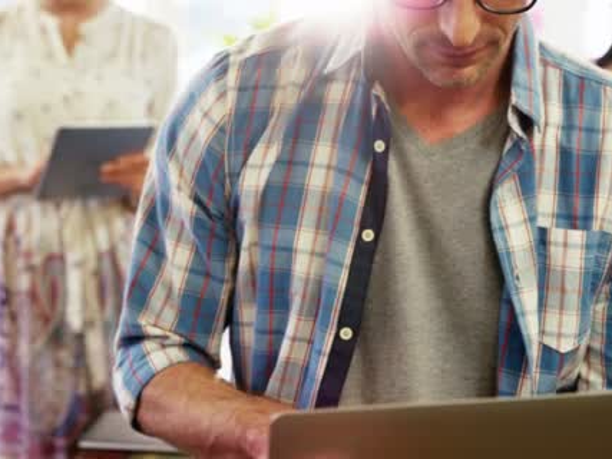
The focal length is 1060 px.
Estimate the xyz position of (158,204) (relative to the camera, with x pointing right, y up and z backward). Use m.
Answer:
(-0.17, 0.03, -1.20)

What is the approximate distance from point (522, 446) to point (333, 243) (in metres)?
0.39

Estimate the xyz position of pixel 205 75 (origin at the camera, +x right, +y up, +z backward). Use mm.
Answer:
(-114, 175, -1205)

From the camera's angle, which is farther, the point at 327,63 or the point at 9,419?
the point at 9,419

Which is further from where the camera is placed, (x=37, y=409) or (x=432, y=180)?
(x=37, y=409)

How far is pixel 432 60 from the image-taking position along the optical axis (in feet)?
3.59

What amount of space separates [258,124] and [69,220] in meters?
1.35

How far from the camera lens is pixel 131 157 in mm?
2390

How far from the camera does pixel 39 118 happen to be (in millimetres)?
2420

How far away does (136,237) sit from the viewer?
1.23 metres

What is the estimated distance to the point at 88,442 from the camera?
1.50 metres

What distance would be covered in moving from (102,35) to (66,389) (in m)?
0.83

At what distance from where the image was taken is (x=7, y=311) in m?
2.48

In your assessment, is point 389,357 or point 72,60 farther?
point 72,60

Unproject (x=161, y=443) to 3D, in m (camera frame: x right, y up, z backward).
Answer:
(-0.20, -0.30, -1.48)

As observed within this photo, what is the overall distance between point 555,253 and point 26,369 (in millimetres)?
1630

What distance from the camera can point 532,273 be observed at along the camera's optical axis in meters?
1.16

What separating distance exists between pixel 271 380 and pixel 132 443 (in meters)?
0.38

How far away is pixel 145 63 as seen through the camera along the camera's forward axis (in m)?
2.50

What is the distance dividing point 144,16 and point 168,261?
1502mm

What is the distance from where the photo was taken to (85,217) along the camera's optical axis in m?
2.45
